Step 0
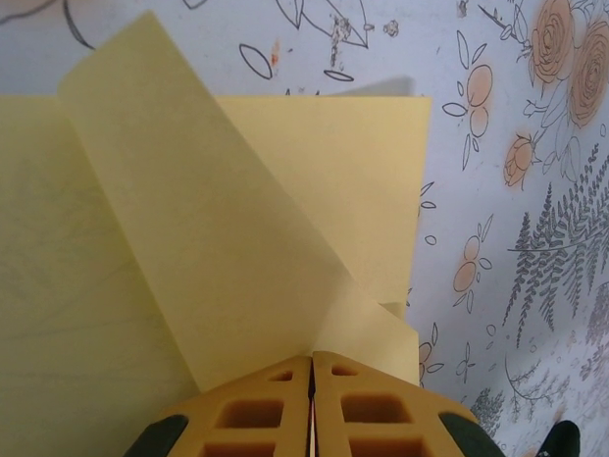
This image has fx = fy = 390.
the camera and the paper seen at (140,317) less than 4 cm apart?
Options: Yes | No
No
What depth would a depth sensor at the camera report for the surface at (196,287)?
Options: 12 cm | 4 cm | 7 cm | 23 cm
7 cm
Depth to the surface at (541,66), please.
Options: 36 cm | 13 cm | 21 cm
13 cm
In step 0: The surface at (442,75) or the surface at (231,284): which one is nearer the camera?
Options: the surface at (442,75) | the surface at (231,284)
the surface at (231,284)
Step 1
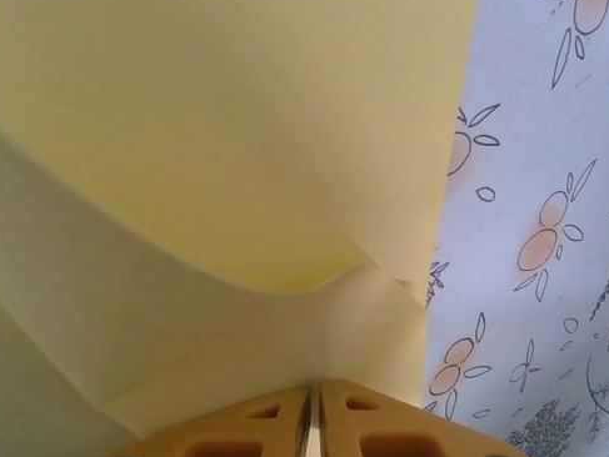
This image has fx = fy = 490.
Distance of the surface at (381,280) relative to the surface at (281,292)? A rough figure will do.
2 cm
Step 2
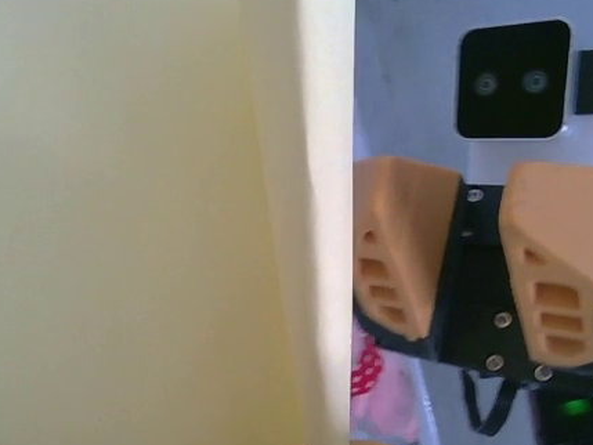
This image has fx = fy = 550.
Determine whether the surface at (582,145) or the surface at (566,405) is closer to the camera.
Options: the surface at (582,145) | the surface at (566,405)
the surface at (582,145)
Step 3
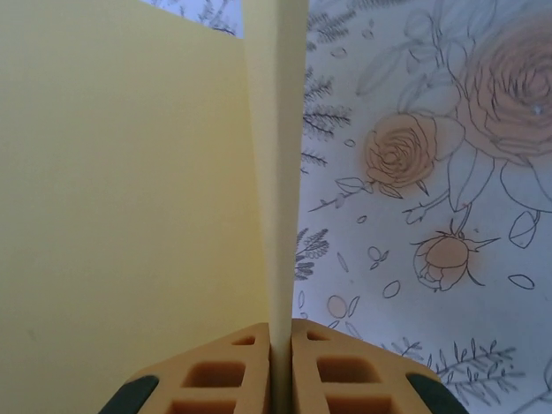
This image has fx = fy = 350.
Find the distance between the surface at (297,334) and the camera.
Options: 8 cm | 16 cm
8 cm
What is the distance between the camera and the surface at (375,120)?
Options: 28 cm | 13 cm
13 cm
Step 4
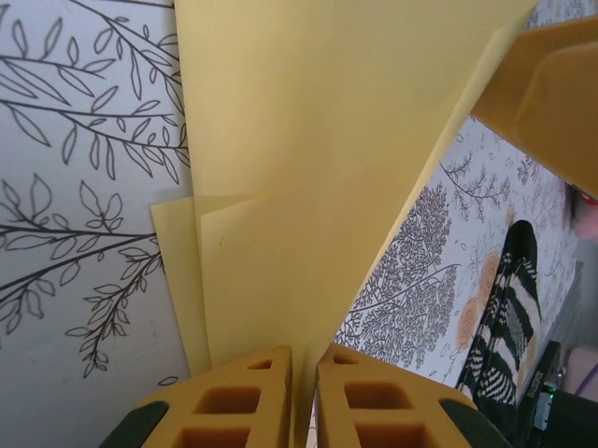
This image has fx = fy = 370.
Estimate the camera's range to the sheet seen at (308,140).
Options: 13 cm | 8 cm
8 cm
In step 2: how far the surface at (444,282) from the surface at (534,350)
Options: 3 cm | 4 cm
4 cm
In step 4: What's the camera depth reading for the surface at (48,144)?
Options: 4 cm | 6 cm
6 cm
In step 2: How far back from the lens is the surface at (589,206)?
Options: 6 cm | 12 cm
12 cm
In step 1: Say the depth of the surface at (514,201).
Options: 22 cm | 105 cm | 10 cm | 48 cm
10 cm
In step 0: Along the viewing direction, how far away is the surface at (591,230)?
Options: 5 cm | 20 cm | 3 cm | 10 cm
20 cm
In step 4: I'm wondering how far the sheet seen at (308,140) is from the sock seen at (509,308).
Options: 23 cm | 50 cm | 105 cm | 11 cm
23 cm
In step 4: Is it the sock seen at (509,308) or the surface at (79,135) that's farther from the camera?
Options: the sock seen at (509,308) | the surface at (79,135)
the sock seen at (509,308)
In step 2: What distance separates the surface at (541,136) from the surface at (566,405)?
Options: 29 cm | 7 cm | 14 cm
14 cm
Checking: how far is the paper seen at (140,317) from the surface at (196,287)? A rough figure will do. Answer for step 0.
1 cm
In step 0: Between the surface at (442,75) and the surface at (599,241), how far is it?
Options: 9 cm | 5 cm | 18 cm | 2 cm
18 cm
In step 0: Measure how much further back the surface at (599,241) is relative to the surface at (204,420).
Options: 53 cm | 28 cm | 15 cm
15 cm
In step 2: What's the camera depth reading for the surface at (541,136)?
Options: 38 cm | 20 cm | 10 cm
20 cm
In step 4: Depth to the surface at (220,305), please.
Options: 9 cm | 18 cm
9 cm
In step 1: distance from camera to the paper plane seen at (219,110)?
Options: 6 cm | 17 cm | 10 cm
6 cm
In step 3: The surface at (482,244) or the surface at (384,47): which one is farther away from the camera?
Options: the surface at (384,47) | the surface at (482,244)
the surface at (384,47)
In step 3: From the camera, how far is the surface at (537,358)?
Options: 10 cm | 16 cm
10 cm
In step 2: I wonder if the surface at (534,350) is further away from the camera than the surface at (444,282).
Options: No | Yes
No
